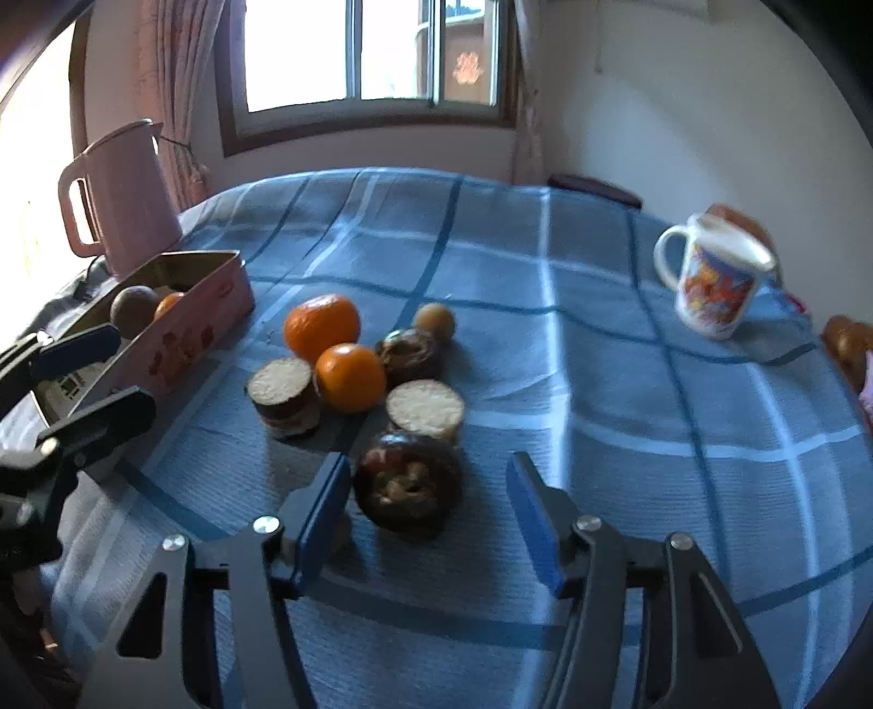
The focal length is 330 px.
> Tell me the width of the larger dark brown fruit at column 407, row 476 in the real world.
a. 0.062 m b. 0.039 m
b
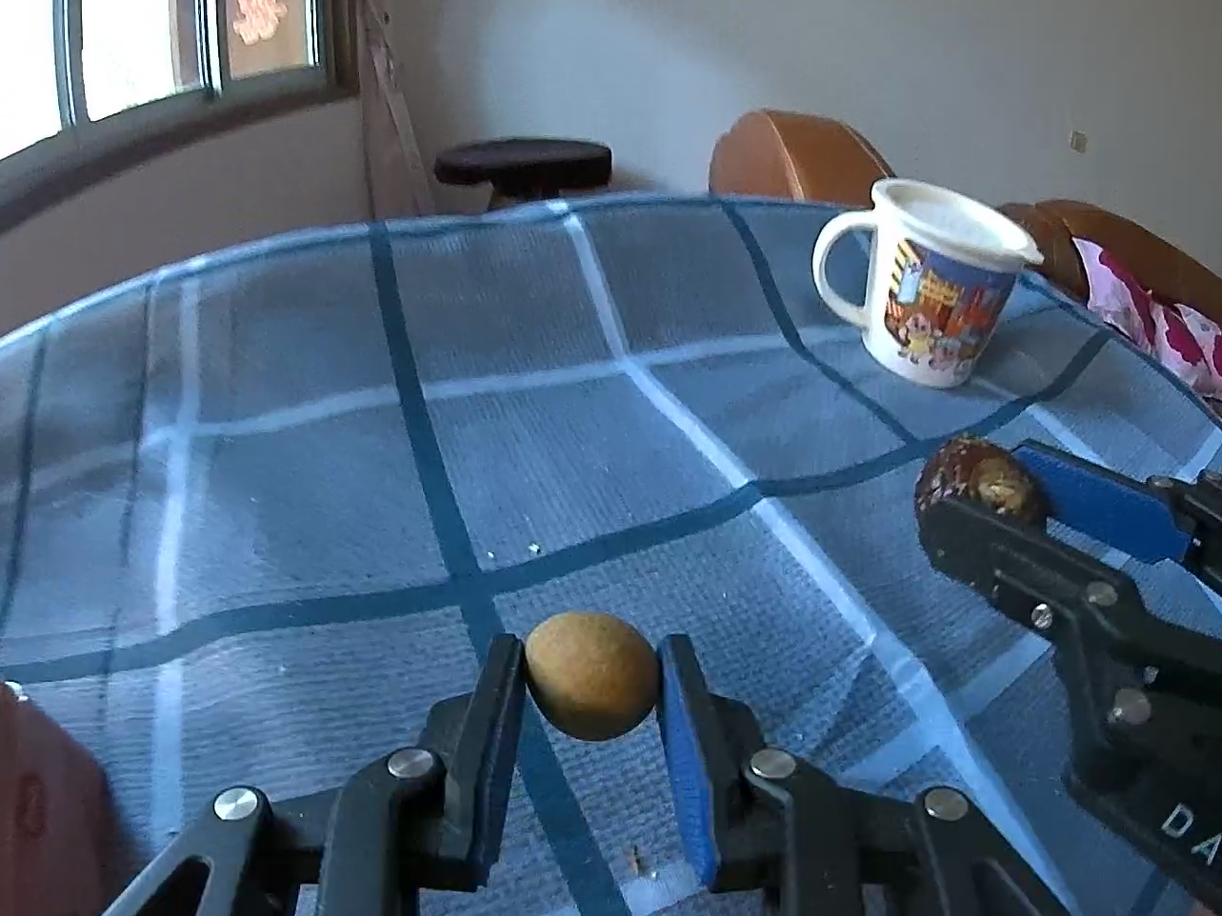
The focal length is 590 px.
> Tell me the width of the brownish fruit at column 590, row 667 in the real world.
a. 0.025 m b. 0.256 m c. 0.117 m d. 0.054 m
a
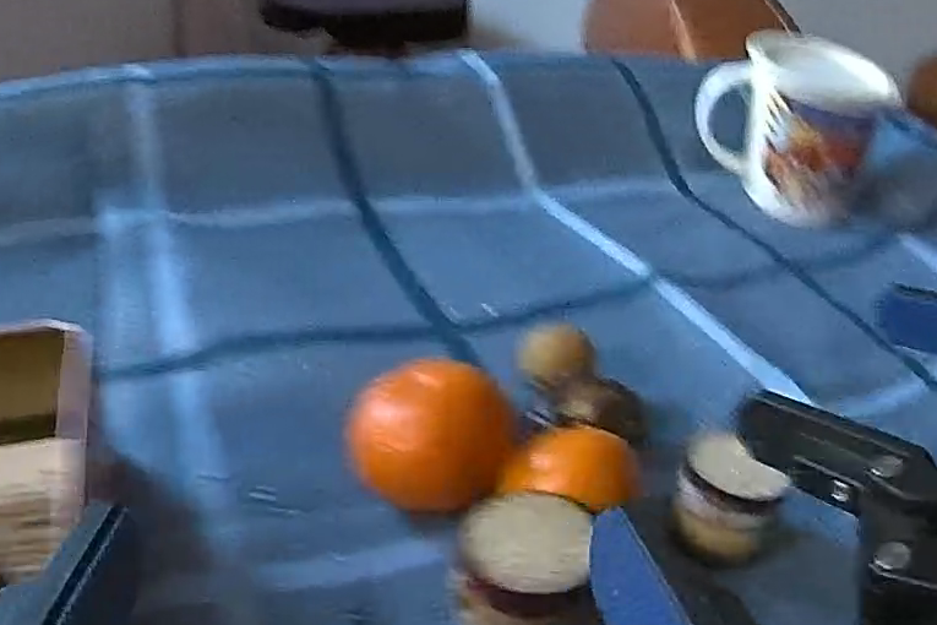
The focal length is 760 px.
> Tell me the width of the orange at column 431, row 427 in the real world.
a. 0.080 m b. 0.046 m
b
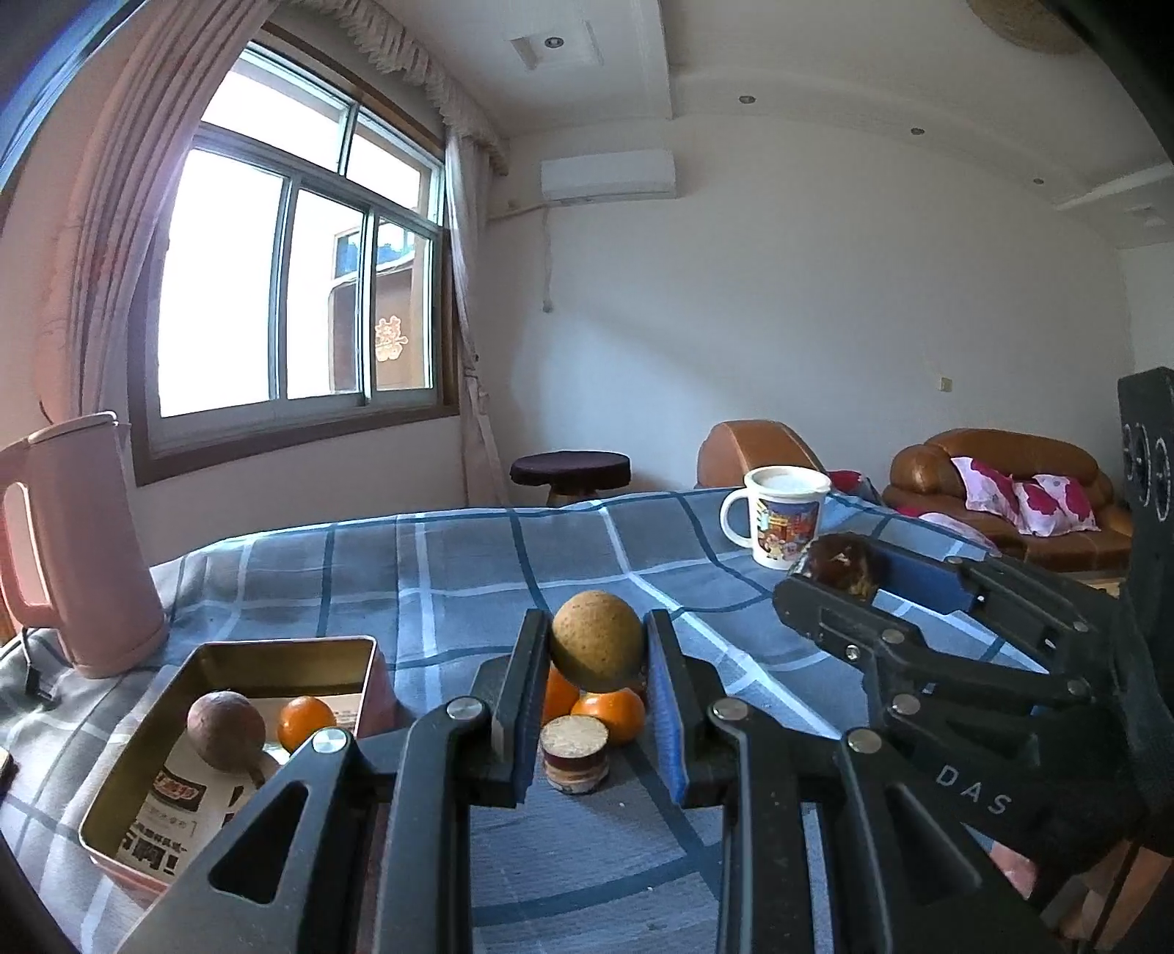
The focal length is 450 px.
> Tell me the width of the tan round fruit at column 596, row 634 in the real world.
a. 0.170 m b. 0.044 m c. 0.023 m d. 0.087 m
c
